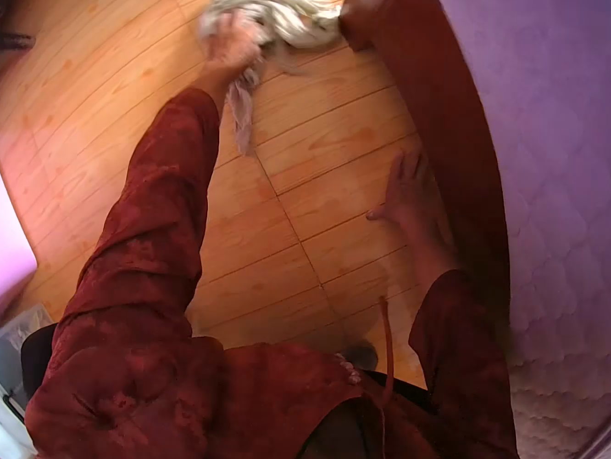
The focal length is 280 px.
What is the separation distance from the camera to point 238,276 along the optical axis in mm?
563

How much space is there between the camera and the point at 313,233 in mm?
541

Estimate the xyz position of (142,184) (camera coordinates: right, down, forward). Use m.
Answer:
(-0.127, -0.035, 0.192)

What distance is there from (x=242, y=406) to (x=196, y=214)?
0.17 metres

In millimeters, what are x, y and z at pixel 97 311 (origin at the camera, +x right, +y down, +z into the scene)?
(-132, 54, 139)

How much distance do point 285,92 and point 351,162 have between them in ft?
0.59

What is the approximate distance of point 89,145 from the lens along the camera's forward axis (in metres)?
0.46

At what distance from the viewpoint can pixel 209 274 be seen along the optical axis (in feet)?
1.85

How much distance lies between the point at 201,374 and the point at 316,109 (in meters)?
0.47

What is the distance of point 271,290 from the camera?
564 mm

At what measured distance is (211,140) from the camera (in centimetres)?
28.4

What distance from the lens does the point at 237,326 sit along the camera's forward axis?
0.58 meters

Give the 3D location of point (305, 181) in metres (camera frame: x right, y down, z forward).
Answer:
(0.000, -0.090, 0.521)

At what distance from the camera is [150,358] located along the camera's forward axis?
0.12m

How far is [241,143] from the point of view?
477 millimetres
